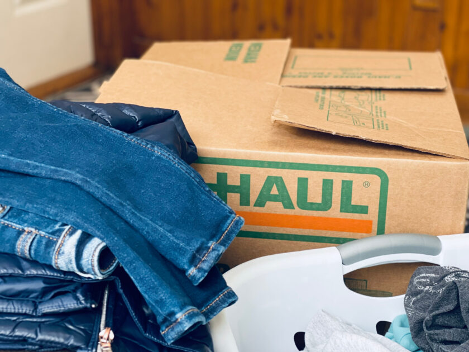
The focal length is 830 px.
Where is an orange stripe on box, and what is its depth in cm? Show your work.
Position in the image: (306, 222)
Edge pixels: (236, 212), (371, 227)
Span in the image = √((371 - 236)² + (227 - 212)²) = 136 px
Physical span ≈ 15.5 cm
Depth = focal length × physical span / span in the image = 830 × 15.5 / 136 = 94.6 cm
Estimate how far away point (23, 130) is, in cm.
80.7
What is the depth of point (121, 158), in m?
0.806
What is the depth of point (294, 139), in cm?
93.4
